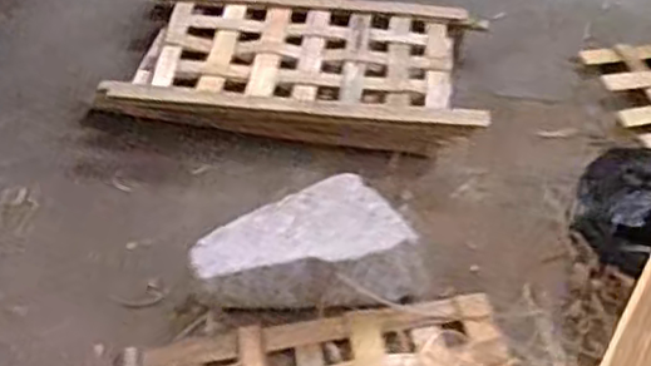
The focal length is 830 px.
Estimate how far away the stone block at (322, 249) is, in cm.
82.6
